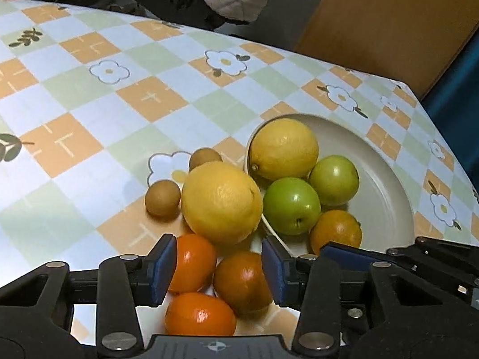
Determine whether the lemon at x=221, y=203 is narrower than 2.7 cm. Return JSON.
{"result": false}
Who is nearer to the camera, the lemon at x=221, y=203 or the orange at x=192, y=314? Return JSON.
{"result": "orange"}
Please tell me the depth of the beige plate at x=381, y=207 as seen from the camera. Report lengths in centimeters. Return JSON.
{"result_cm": 33.0}
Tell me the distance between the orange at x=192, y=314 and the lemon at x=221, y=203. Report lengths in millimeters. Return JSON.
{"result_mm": 73}
